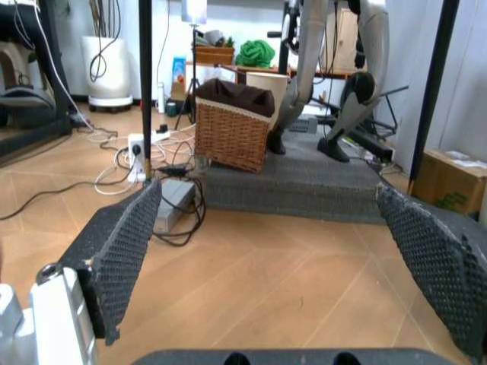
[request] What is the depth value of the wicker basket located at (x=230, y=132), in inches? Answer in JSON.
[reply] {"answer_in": 39}
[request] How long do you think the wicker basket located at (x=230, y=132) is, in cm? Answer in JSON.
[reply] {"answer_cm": 29}
